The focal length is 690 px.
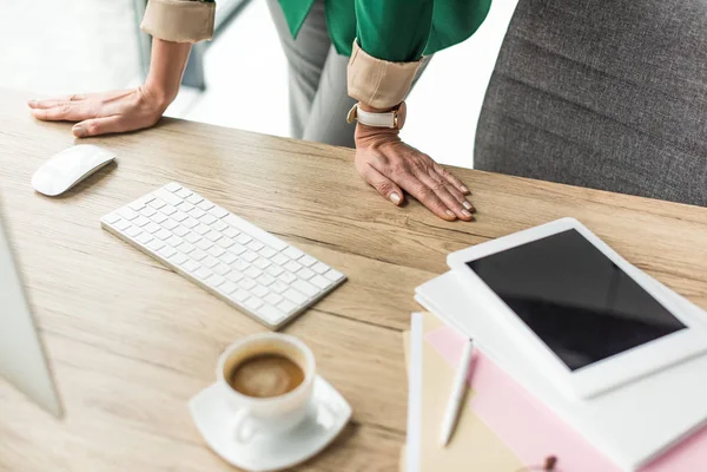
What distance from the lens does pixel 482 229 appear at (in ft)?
3.19

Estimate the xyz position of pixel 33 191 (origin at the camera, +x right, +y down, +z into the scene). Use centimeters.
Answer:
(-46, -6, 99)

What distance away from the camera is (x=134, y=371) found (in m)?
0.74

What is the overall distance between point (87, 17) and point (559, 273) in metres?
2.10

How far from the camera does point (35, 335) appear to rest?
522 millimetres

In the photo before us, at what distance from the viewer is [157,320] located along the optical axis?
0.80 metres

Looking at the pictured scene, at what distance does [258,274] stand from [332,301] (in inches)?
4.0

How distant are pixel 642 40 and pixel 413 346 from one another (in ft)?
2.89

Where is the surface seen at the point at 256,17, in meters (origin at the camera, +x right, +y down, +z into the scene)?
(-0.44, -0.99, 3.14)

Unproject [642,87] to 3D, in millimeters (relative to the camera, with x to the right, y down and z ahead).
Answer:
(565, -289, 1354)

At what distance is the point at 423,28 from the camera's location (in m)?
1.11

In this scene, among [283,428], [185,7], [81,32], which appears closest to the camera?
[283,428]

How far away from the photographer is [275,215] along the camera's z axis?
974mm

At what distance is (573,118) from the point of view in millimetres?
1469

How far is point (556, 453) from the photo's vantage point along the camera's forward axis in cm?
67

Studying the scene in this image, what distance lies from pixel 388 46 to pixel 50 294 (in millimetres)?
621

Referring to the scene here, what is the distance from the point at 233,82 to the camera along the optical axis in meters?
2.72

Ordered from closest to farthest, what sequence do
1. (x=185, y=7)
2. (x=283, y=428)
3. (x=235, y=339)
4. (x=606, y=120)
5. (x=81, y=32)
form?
(x=283, y=428)
(x=235, y=339)
(x=185, y=7)
(x=606, y=120)
(x=81, y=32)

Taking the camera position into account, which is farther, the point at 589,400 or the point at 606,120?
the point at 606,120

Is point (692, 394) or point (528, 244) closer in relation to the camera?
point (692, 394)

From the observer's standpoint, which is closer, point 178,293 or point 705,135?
point 178,293

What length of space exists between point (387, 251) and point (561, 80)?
0.74 metres

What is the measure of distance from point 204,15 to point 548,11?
27.1 inches
